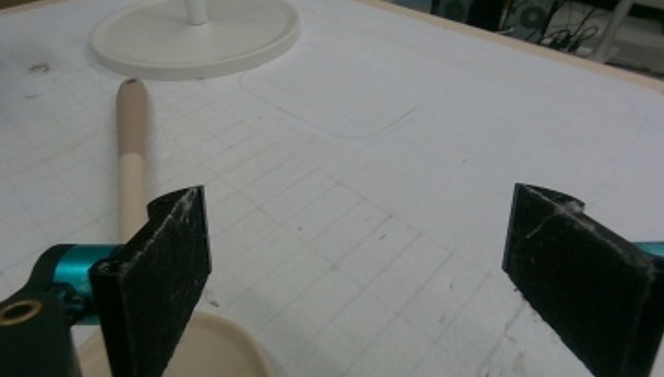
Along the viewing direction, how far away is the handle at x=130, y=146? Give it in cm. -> roughly 24.9 centimetres
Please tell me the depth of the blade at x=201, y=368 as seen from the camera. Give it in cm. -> roughly 16.0 centimetres
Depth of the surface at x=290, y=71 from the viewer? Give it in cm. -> roughly 35.4 centimetres
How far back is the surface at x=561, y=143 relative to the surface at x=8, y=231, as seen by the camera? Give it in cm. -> roughly 6.8 centimetres
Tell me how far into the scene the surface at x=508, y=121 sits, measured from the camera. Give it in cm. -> roughly 30.0 centimetres
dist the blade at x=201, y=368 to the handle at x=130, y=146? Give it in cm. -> roughly 15.3 centimetres
